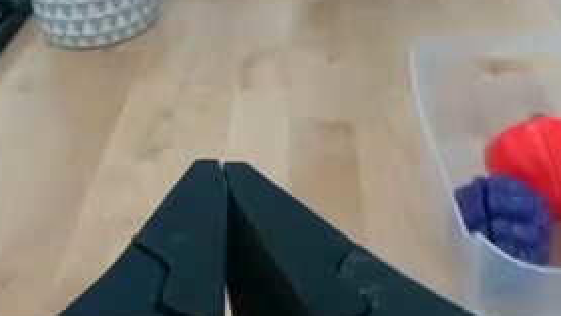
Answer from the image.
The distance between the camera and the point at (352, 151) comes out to 47.8 centimetres.
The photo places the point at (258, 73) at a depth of 56.7 centimetres.
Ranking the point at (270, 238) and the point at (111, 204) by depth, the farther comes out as the point at (111, 204).
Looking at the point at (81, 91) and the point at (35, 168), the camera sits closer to the point at (35, 168).
